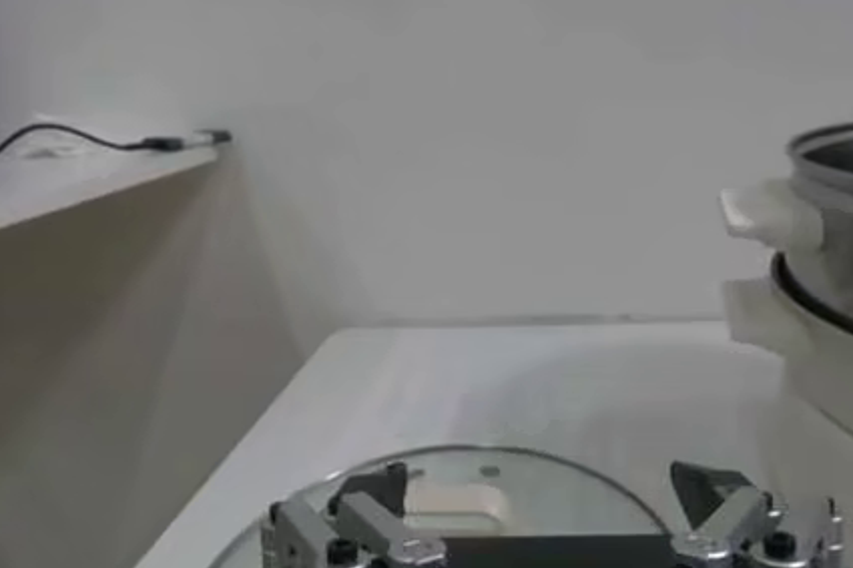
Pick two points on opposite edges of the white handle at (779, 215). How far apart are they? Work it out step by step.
Physical size: about 4.7 cm
Endpoints: (723, 215), (819, 215)
Size in pixels = 819 - 723 = 96 px
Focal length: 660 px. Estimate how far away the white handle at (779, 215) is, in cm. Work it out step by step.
Depth = focal length * physical size / size in pixels = 660 * 4.7 / 96 = 32.3 cm
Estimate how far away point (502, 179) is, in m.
0.666
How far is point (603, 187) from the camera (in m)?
0.656
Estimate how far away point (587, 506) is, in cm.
42.2
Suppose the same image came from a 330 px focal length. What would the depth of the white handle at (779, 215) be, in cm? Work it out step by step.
Depth = focal length * physical size / size in pixels = 330 * 4.7 / 96 = 16.2 cm
